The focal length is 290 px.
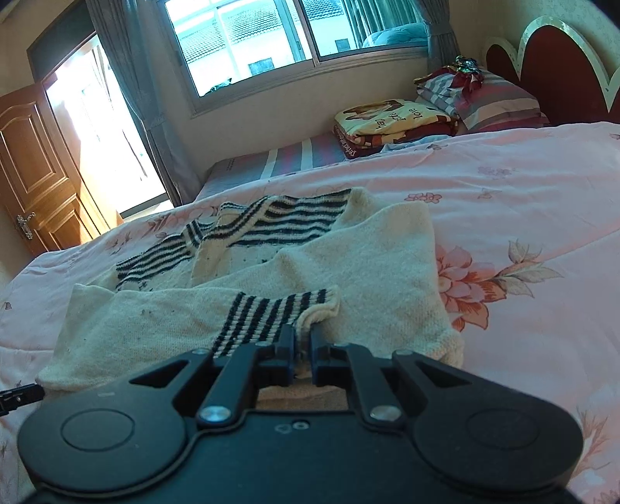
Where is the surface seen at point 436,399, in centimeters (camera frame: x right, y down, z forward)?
(3.3, 3.3, 6.0)

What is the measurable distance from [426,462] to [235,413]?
0.04 metres

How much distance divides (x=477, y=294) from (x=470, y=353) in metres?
0.05

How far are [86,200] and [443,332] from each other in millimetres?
2565

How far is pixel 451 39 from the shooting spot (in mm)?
1178

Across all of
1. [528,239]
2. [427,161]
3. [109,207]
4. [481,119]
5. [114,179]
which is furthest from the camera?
[114,179]

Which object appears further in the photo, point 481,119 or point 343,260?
point 481,119

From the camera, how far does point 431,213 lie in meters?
0.26

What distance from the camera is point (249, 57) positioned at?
151.1 centimetres

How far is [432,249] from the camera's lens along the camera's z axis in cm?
20.6

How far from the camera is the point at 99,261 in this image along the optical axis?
422mm

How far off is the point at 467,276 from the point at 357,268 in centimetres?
8.5

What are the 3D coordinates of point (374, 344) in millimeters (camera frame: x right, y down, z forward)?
(42, 47, 162)

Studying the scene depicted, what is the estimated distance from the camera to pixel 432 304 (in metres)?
0.17

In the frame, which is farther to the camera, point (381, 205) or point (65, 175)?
point (65, 175)

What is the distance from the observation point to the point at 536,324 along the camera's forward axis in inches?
5.43

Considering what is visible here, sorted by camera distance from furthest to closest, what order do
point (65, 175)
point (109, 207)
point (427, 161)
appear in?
point (109, 207) → point (65, 175) → point (427, 161)

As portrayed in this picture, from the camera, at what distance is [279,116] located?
1615mm

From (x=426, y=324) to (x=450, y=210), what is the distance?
0.15m

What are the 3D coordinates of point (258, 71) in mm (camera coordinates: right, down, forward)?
(-290, -1265, 1584)

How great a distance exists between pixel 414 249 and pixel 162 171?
1872 millimetres

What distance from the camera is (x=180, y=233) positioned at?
360 mm

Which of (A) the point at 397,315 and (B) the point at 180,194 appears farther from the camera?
(B) the point at 180,194
